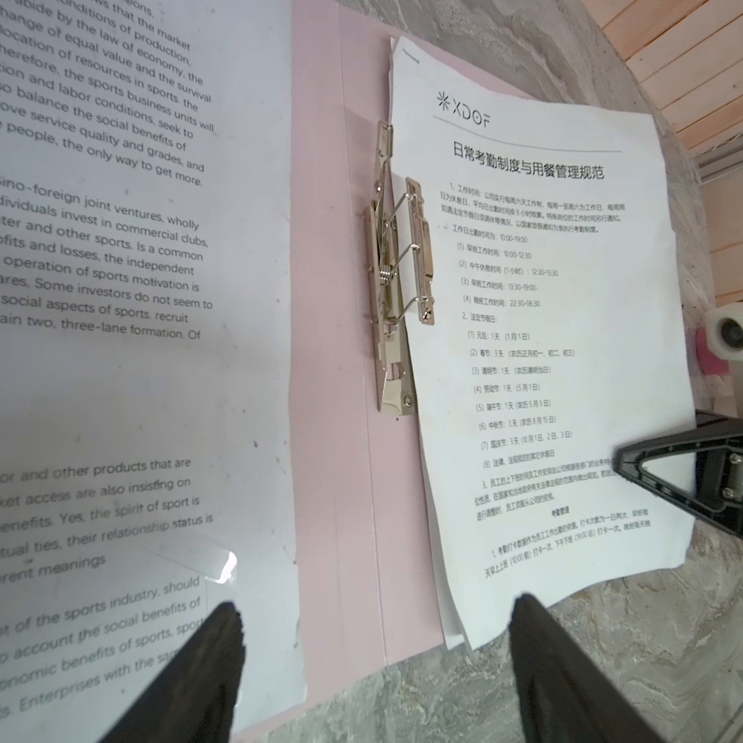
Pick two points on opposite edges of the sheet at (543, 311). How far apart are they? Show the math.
True size ~ 31.9 cm
Endpoints: (520, 99), (574, 591)
Apparent size = sqrt((574 - 520)**2 + (591 - 99)**2) = 495 px
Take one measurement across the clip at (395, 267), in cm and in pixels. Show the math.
True size ~ 3.1 cm
Endpoints: (368, 269), (432, 266)
Apparent size = sqrt((432 - 368)**2 + (269 - 266)**2) = 64 px
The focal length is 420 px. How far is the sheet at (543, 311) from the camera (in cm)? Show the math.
Distance = focal length * true size / apparent size = 420 * 31.9 / 495 = 27.1 cm
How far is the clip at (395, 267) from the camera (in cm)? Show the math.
Distance = focal length * true size / apparent size = 420 * 3.1 / 64 = 20.3 cm
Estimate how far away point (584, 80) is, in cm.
41.3
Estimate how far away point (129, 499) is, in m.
0.134
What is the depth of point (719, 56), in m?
0.538
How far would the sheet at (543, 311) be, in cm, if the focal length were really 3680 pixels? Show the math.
Distance = focal length * true size / apparent size = 3680 * 31.9 / 495 = 237.2 cm
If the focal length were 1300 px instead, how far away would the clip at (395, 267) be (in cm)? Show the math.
Distance = focal length * true size / apparent size = 1300 * 3.1 / 64 = 63.0 cm
